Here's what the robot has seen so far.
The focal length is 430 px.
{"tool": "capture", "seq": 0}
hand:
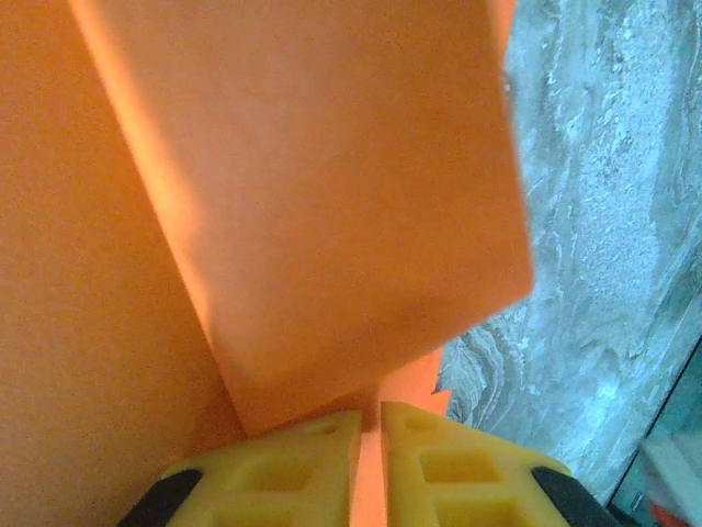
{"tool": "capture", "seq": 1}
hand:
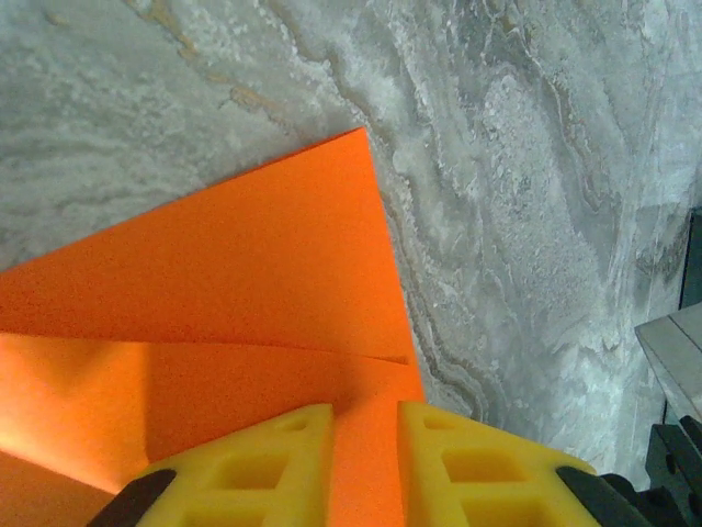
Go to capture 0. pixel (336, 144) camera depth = 6 cm
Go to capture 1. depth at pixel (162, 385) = 7 cm
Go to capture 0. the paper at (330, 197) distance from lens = 7 cm
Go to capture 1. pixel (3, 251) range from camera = 5 cm
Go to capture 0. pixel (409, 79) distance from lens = 7 cm
